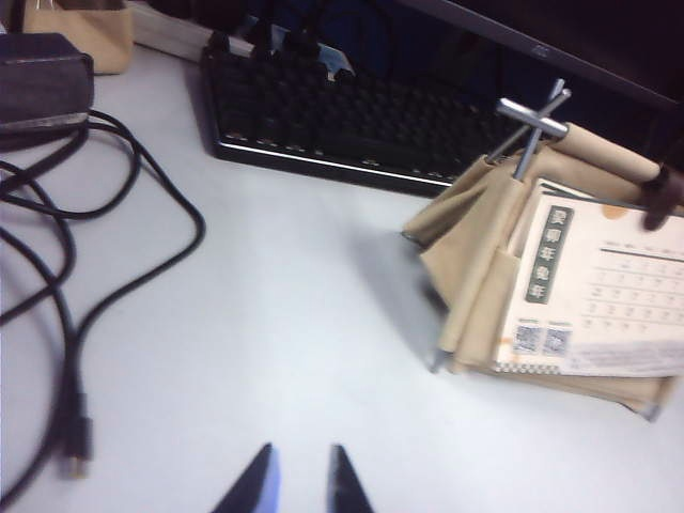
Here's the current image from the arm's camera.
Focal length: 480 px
How far away does the surface at 343,269 sit from the point where this was shot?
0.331 m
Work out how far the dark power brick seen at 43,80 is from the camera's viewpoint.
0.274 m
Looking at this photo, what's the depth of the surface at 312,177?
0.397 m
distance camera the surface at 350,78
0.471 m
Who's farther from the camera here, the surface at 371,472 or the surface at 302,34?
the surface at 302,34
